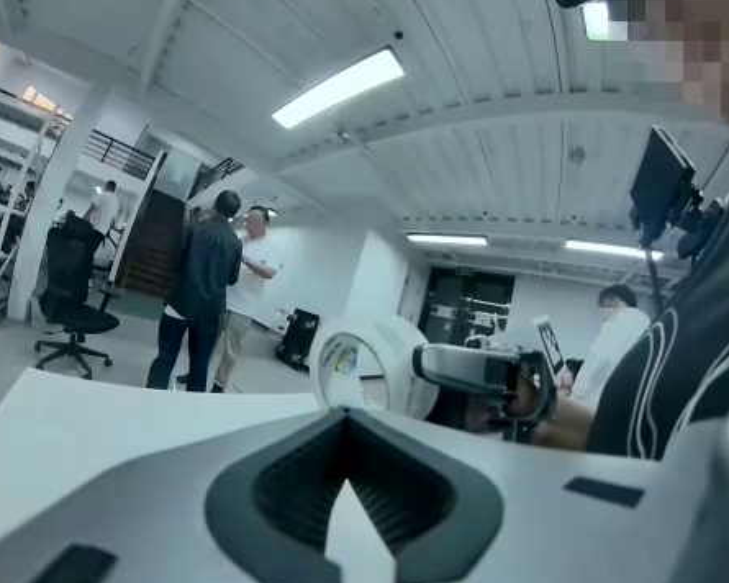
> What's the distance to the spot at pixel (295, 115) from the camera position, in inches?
61.0 in
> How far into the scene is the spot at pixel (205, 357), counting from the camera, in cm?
130.9 cm
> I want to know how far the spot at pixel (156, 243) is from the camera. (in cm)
424.5 cm
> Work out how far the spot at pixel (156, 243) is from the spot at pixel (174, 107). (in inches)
139.4 in
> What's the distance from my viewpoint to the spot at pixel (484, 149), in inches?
73.8 in
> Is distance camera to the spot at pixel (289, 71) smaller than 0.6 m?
nope
